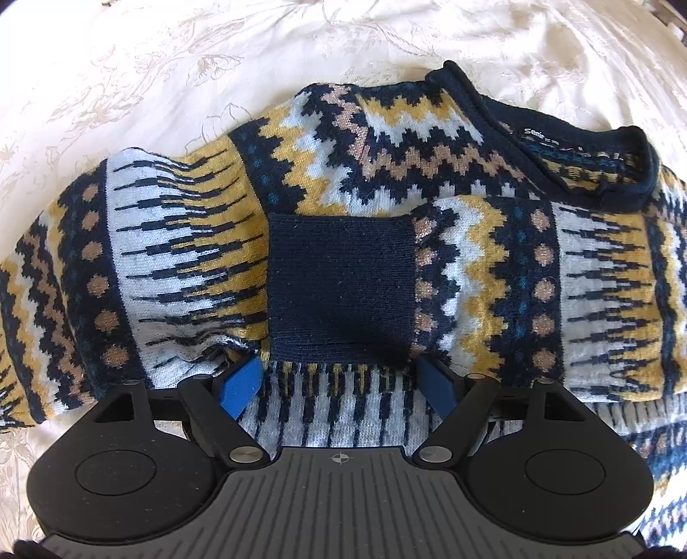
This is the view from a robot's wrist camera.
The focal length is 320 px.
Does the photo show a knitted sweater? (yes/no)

yes

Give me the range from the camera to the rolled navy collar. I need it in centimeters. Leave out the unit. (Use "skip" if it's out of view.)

15.5

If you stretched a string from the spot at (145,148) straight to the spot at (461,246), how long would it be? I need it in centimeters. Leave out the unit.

20.0

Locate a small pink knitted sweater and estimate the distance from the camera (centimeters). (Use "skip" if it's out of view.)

skip

